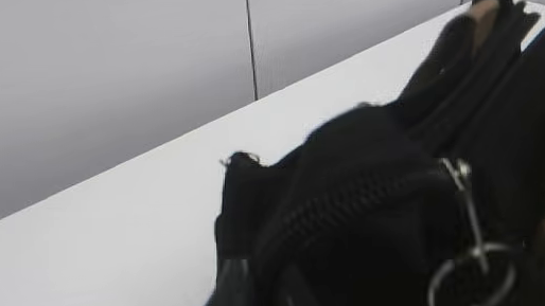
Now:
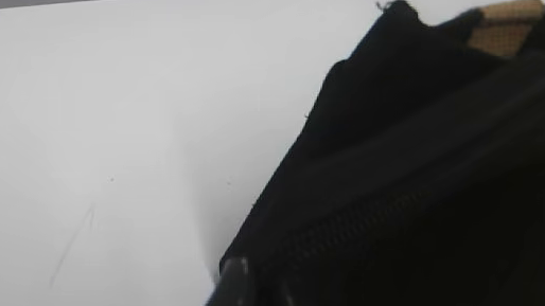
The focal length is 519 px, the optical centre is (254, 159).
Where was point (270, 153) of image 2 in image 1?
hidden
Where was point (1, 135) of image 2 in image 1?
out of view
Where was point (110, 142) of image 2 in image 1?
out of view
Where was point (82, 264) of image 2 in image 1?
out of view
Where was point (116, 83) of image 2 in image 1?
[61, 279]
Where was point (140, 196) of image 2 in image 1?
out of view
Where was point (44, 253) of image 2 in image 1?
out of view
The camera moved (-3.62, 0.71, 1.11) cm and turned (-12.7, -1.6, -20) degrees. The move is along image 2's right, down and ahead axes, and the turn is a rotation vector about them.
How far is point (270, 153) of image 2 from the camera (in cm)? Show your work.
Same point in image 1: hidden, so can't triangulate
Depth ~ 36.5 cm
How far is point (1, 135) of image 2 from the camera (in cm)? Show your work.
Same point in image 1: out of view, so can't triangulate
Depth ~ 33.6 cm
